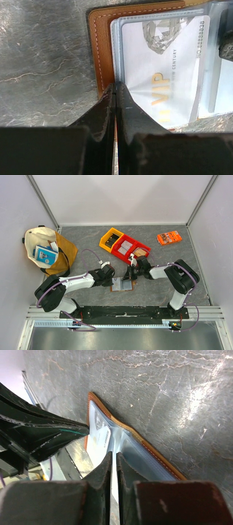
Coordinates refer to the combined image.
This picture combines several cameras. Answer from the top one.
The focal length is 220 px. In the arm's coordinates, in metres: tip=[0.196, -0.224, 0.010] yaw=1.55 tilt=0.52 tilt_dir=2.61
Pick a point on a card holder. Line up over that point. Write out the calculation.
Card holder: pixel (101, 37)
Going straight down, the gripper lands at: (113, 86)
Offset right in the image ~ -0.008 m
Offset up in the image ~ 0.037 m
Image right, in the arm's axes = (cos(yaw), sin(yaw)) = (cos(1.55), sin(1.55)) = (0.021, 1.000)
Image up, in the arm's axes = (-sin(yaw), cos(yaw)) = (-1.000, 0.021)
Move = offset right * image right + offset up * image up = -0.008 * (0.021, 1.000) + 0.037 * (-1.000, 0.021) = (-0.037, -0.007) m
New position = tip + move = (0.196, -0.224) + (-0.037, -0.007) = (0.159, -0.231) m
Length of the move = sqrt((-0.037)**2 + (-0.007)**2) = 0.038 m
Lined up to begin with (within 0.02 m)? 0.038 >= 0.02, so no
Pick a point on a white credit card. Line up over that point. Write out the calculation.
White credit card: pixel (161, 66)
Going straight down, the gripper lands at: (113, 86)
Offset right in the image ~ 0.031 m
Offset up in the image ~ 0.015 m
Image right, in the arm's axes = (cos(yaw), sin(yaw)) = (cos(1.55), sin(1.55)) = (0.021, 1.000)
Image up, in the arm's axes = (-sin(yaw), cos(yaw)) = (-1.000, 0.021)
Move = offset right * image right + offset up * image up = 0.031 * (0.021, 1.000) + 0.015 * (-1.000, 0.021) = (-0.014, 0.031) m
New position = tip + move = (0.196, -0.224) + (-0.014, 0.031) = (0.182, -0.193) m
Length of the move = sqrt((-0.014)**2 + 0.031**2) = 0.034 m
Lined up to begin with (within 0.02 m)? 0.034 >= 0.02, so no
